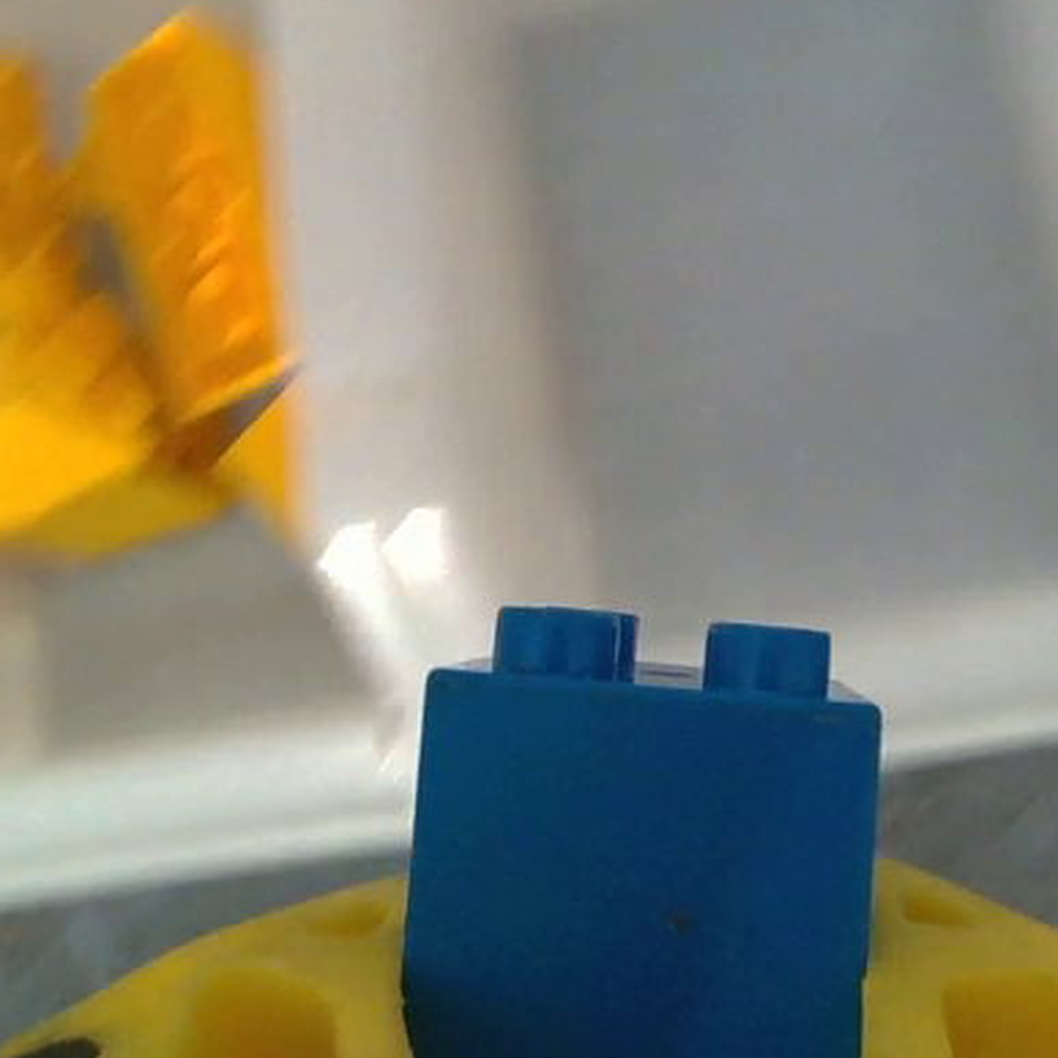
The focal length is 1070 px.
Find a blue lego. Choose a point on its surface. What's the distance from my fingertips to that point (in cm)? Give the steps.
Where the fingertips would meet: pixel (649, 923), depth ≈ 9.3 cm
Blue lego: pixel (638, 939), depth ≈ 7.1 cm
Ahead = object depth - fingertip depth = 7.1 - 9.3 = -2.2 cm
Right of the fingertips ≈ -0.1 cm
Down from the fingertips ≈ -0.7 cm
Total distance = sqrt(ahead^2 + right^2 + down^2) = sqrt((-2.2)^2 + (-0.1)^2 + (-0.7)^2) = 2.3 cm
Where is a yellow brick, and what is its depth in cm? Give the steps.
Pixel: (170, 154)
Edges: (156, 34), (203, 414)
Apparent size = sqrt((203 - 156)^2 + (414 - 34)^2) = 383 px
True size ≈ 7.1 cm
Depth = focal length * true size / apparent size = 1070 * 7.1 / 383 = 19.8 cm
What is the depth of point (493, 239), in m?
0.188
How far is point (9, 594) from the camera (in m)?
0.220
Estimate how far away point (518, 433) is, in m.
0.178
